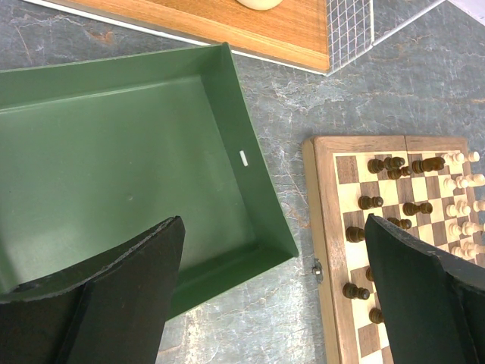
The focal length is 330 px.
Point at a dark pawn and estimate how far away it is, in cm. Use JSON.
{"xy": [354, 292], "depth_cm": 33.0}
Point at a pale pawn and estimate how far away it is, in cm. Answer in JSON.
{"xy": [481, 205], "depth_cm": 43.3}
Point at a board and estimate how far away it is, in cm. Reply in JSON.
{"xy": [340, 180], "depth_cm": 35.4}
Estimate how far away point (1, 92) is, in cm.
21.2
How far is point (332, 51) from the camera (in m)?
0.38
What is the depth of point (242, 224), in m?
0.31
